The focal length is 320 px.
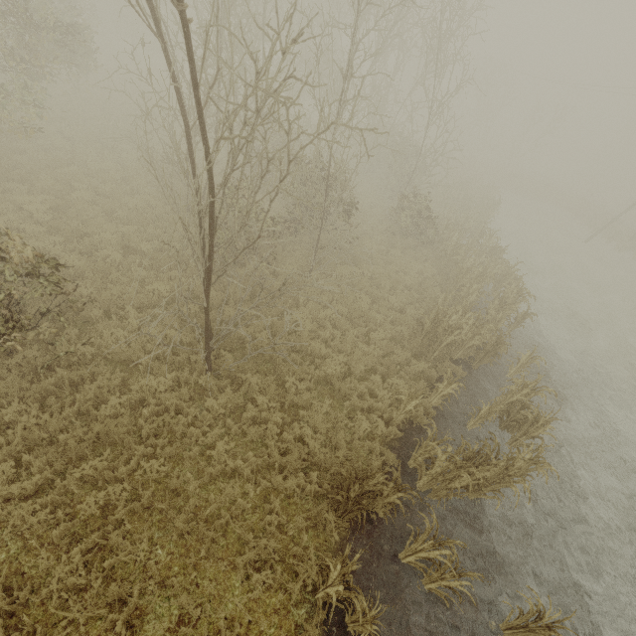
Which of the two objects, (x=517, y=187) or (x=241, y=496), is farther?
(x=517, y=187)

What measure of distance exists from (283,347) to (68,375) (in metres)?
4.79

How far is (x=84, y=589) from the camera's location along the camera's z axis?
474 centimetres

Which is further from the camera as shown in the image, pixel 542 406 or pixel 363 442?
pixel 542 406

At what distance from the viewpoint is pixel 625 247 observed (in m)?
28.6

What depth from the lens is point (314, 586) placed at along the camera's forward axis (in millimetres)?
5469

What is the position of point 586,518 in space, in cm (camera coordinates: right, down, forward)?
(676, 504, 800)

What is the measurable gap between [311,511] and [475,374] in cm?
742

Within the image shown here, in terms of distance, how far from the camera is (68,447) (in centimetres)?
605

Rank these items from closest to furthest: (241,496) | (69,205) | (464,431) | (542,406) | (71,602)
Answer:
(71,602), (241,496), (464,431), (542,406), (69,205)

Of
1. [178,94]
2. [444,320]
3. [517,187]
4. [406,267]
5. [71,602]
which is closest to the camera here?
[71,602]

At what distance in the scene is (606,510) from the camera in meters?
8.34

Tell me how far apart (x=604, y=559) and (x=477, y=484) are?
376 centimetres

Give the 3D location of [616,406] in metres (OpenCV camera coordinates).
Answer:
(11.03, 3.29, 11.75)

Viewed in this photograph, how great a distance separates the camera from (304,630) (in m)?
5.03

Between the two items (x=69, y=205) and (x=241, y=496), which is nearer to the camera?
(x=241, y=496)

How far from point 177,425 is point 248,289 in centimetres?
357

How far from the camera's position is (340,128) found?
1939 cm

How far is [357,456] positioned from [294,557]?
8.02 ft

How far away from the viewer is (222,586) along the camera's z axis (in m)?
5.16

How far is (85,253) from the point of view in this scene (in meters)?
10.2

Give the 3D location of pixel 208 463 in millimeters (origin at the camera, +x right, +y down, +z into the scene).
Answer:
(-2240, 2970, 6488)
